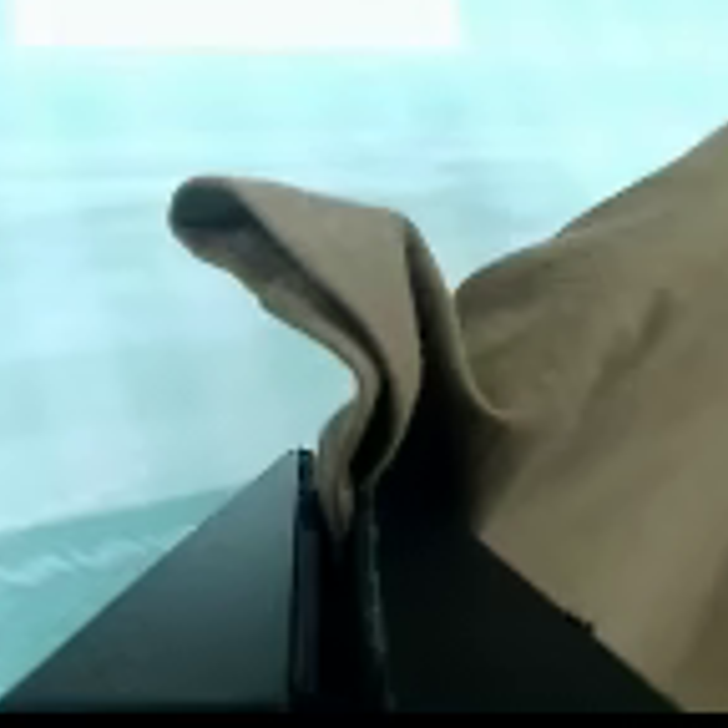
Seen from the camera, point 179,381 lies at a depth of 0.606 m.
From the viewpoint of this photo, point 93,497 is 0.561 m away.
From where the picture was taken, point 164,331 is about 0.614 m away.
